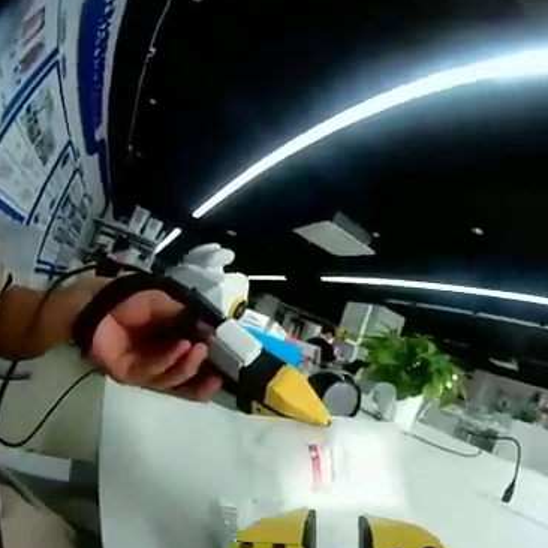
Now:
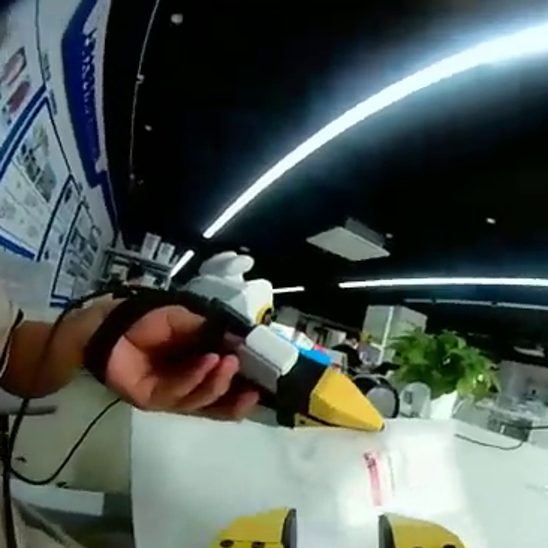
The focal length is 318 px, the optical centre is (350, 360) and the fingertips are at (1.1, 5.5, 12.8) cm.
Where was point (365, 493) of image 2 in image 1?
[307, 481]
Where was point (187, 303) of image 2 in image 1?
[169, 289]
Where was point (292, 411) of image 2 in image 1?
[250, 398]
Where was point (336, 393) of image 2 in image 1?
[289, 387]
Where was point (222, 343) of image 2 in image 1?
[195, 331]
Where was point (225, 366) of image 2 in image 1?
[195, 352]
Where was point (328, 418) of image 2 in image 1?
[281, 409]
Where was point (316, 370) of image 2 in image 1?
[275, 365]
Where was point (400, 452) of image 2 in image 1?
[343, 448]
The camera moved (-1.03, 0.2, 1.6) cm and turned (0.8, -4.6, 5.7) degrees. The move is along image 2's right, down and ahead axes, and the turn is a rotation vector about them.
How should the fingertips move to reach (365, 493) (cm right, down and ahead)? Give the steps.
In image 1: (307, 481)
Lens distortion: too large to triangulate
Depth ≈ 16.7 cm
Right of the camera ≈ 0.8 cm
Down from the camera ≈ 7.5 cm
From the fingertips = (right, down, depth) − fingertips = (0.8, 7.5, 16.7) − (1.1, 5.5, 12.8) = (-0.3, 2.0, 3.9) cm
Would closing now pinch that exact spot? no
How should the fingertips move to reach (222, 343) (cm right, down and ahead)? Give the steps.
In image 1: (195, 331)
Lens distortion: too large to triangulate
Depth ≈ 19.9 cm
Right of the camera ≈ -8.5 cm
Down from the camera ≈ -1.1 cm
From the fingertips = (right, down, depth) − fingertips = (-8.5, -1.1, 19.9) − (1.1, 5.5, 12.8) = (-9.6, -6.6, 7.1) cm
Would closing now pinch that exact spot? no
